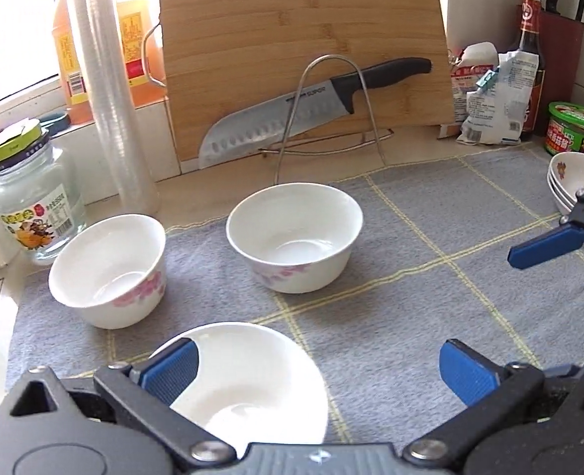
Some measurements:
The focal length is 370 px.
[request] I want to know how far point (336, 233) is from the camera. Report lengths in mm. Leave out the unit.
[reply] 322
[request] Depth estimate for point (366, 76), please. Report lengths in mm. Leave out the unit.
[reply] 381
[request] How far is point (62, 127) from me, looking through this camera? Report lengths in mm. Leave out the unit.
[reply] 385
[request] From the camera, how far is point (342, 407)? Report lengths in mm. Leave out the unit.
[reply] 222
